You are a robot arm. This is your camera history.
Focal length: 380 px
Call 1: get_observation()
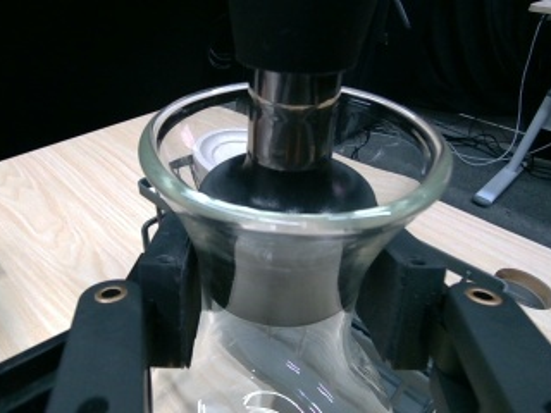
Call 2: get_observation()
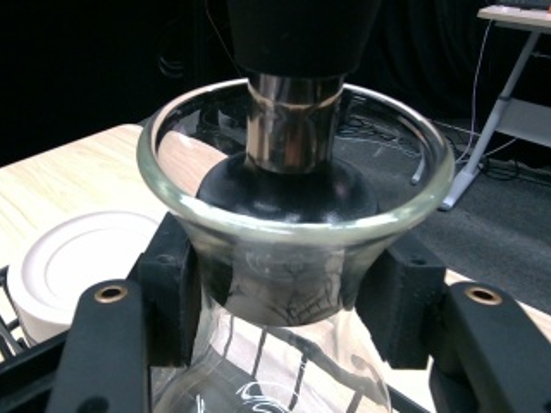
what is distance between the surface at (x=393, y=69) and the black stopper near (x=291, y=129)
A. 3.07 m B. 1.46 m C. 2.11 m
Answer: C
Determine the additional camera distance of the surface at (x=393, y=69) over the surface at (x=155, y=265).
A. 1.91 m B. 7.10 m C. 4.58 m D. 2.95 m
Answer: A
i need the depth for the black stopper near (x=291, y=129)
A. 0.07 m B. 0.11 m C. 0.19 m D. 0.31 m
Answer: A
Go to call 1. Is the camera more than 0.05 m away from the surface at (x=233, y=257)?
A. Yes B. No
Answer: A
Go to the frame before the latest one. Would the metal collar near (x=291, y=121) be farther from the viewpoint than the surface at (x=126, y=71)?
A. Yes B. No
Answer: B
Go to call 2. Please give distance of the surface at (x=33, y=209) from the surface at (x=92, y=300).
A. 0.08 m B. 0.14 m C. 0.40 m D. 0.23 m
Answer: C
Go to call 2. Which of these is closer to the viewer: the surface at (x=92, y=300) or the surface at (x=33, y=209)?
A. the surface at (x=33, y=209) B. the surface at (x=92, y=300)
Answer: B
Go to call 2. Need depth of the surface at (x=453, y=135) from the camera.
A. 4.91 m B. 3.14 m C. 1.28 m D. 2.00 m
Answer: D
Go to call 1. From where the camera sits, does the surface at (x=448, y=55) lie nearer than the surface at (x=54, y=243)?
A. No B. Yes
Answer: A
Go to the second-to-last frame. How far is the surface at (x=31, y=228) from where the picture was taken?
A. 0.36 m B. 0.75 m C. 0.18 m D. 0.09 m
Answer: A
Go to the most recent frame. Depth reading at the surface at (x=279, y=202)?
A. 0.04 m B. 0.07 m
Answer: B
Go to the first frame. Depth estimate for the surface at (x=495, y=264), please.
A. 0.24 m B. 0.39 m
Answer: B
